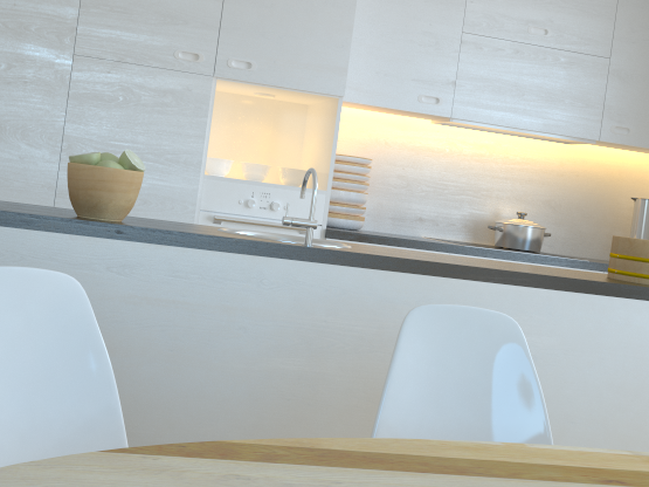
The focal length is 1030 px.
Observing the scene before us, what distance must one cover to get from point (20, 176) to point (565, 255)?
2.86 meters

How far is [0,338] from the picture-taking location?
5.67 feet

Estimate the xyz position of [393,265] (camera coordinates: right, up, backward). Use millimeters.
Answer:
(189, -58, -2848)

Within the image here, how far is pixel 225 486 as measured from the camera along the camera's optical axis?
4.10 feet

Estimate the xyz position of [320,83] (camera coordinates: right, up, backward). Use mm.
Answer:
(-16, 715, -4605)

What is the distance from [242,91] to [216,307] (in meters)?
2.38

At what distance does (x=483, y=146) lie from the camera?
215 inches

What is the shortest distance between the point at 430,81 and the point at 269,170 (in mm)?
912

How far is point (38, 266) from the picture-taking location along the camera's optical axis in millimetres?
2600

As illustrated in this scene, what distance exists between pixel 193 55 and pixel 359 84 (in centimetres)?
84

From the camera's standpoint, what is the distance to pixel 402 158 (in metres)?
5.35

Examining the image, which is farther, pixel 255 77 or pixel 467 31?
pixel 467 31

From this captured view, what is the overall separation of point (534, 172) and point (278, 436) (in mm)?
3153

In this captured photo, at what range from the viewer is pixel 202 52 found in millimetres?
4454

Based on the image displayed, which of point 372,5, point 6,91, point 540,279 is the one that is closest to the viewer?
point 540,279

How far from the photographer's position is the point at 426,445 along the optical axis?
1616 mm

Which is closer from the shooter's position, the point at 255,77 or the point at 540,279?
the point at 540,279

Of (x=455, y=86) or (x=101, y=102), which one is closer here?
(x=101, y=102)

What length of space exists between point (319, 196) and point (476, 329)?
2.55 metres

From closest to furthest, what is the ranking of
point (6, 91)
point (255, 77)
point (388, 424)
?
1. point (388, 424)
2. point (6, 91)
3. point (255, 77)

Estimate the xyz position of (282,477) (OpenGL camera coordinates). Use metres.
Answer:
(-0.05, -0.30, -1.33)

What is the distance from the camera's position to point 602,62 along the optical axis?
5.18m

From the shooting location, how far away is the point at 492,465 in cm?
155
